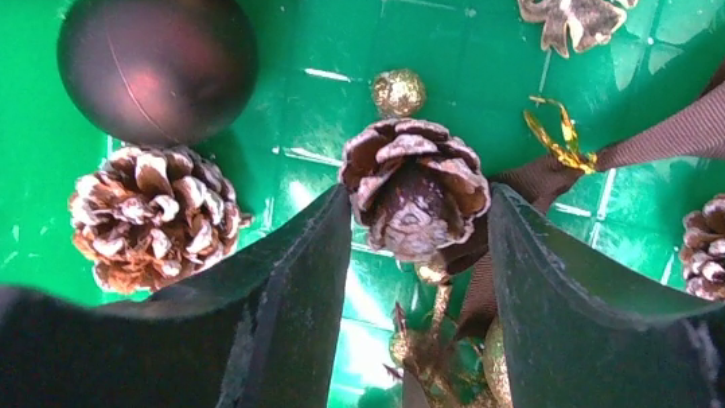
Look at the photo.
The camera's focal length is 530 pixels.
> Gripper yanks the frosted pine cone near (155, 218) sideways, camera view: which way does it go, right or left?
right
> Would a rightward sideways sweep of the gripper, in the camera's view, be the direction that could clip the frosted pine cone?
no
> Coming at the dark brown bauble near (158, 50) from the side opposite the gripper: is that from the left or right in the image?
left
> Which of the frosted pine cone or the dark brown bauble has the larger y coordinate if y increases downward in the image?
the frosted pine cone
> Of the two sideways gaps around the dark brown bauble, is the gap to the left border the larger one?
no
